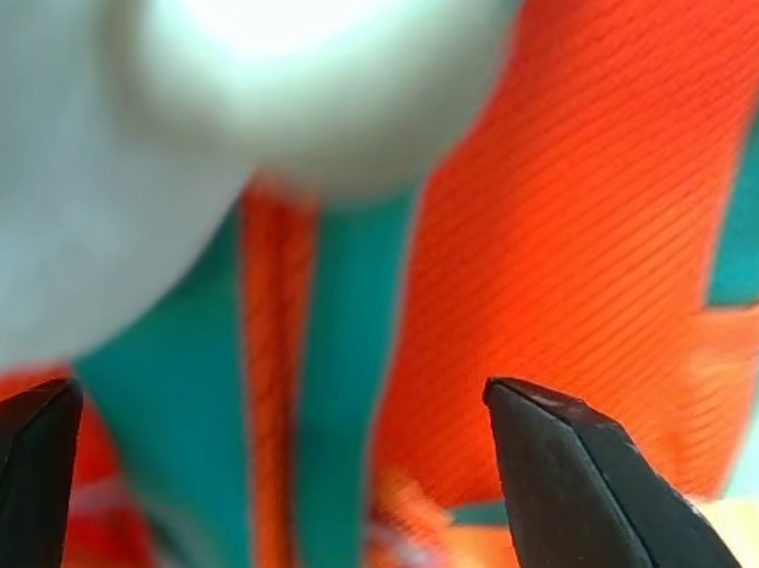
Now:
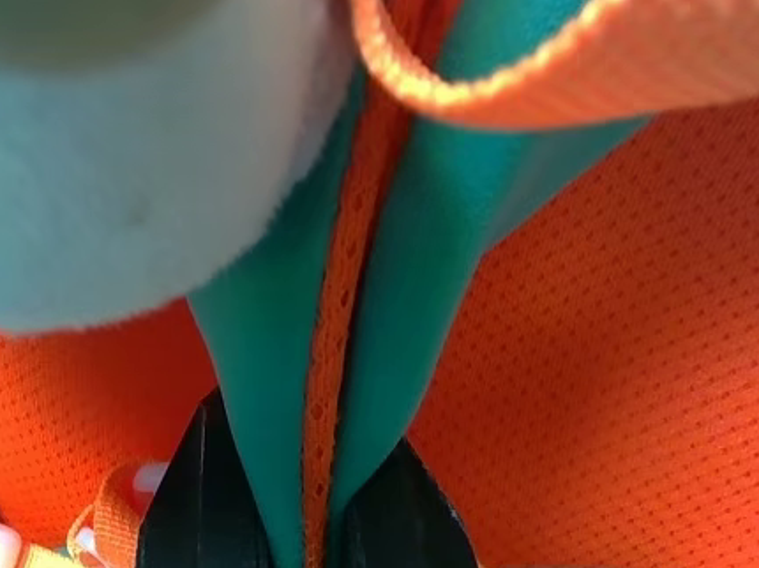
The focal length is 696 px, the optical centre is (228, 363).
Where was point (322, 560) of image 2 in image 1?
moved
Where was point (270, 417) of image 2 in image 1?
moved
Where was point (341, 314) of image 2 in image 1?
moved
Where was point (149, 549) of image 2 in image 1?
on the gripper
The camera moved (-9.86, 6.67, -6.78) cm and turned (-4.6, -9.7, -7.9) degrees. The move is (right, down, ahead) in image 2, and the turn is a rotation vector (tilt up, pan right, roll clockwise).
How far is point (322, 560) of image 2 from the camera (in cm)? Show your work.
Match in image 1: it moved, so can't triangulate
Estimated depth ~ 8.9 cm
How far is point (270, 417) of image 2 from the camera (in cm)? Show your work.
Match in image 1: it moved, so can't triangulate
Estimated depth ~ 7.8 cm
